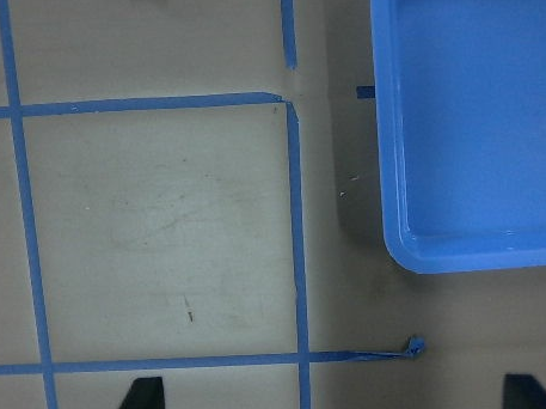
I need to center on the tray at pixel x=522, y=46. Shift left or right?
Right
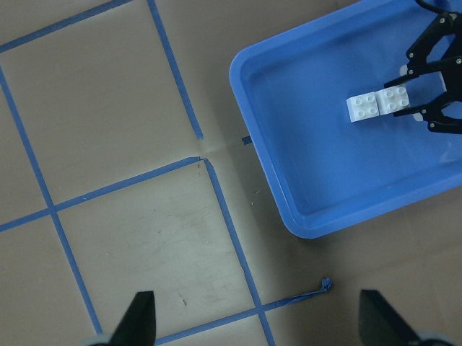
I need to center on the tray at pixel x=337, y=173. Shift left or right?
Right
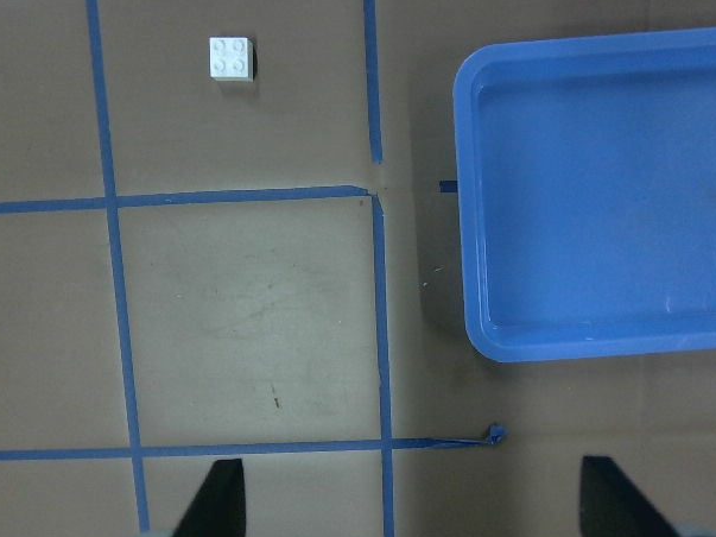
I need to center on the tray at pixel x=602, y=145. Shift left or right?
Right
